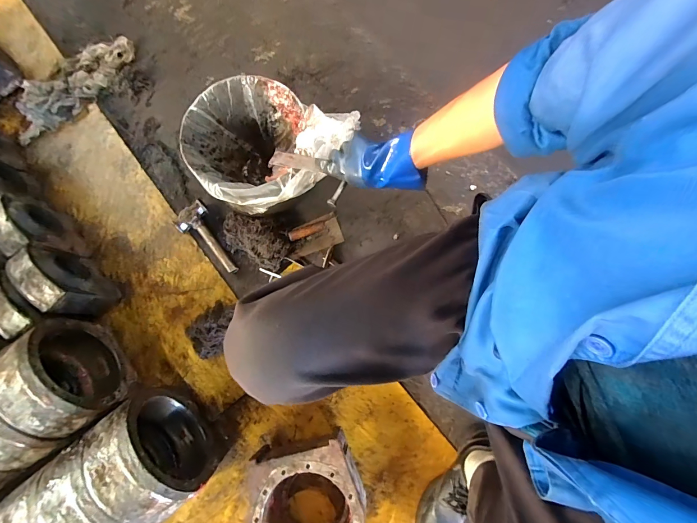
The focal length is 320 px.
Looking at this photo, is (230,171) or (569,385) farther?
(230,171)

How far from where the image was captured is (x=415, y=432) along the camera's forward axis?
72.2 cm

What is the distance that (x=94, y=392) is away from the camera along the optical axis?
729 millimetres

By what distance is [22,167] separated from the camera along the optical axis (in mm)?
884

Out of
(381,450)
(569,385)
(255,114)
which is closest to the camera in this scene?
(569,385)

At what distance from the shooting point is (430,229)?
0.841m

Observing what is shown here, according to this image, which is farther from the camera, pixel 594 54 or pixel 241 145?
pixel 241 145

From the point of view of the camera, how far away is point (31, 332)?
61.1 centimetres

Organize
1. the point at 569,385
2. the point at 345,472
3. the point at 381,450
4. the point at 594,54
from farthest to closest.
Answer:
the point at 381,450 → the point at 345,472 → the point at 569,385 → the point at 594,54

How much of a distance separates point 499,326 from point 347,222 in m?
0.557

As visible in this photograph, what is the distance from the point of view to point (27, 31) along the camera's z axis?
3.334 feet

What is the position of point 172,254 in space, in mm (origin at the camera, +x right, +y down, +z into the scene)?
(-460, -18, 843)

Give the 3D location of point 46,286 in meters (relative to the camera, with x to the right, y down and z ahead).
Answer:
(-0.617, 0.051, 0.659)

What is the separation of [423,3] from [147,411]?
66.56 inches

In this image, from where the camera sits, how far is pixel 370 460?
720mm

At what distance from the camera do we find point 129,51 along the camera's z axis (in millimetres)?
976

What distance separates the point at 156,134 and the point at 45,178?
337 millimetres

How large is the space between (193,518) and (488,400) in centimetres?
73.0

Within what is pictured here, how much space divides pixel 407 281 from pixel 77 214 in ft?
3.146

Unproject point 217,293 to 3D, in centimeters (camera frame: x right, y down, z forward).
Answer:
(-33.2, 8.2, 81.9)

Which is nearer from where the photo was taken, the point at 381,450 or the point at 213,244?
the point at 381,450

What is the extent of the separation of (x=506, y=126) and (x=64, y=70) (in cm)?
122.5

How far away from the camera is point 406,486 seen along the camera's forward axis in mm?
695
